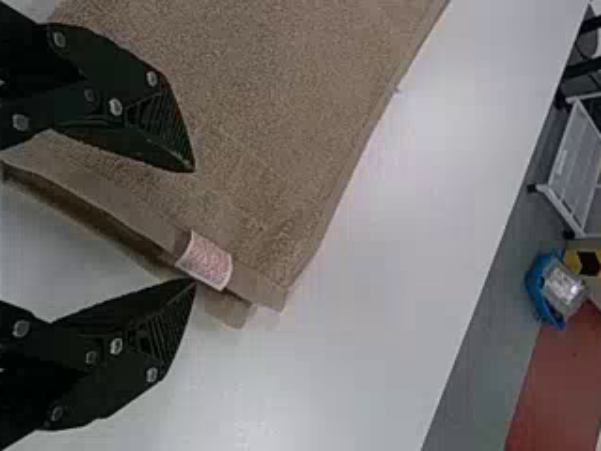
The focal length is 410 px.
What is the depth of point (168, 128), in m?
0.164
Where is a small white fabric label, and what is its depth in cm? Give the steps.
Pixel: (207, 262)
Edge pixels: (186, 250), (229, 273)
Span in pixels = √((229 - 186)² + (273 - 250)²) = 49 px
Real span ≈ 2.5 cm
Depth = focal length × real span / span in pixels = 410 × 2.5 / 49 = 20.9 cm
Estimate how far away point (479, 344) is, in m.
1.623
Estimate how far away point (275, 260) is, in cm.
24.0
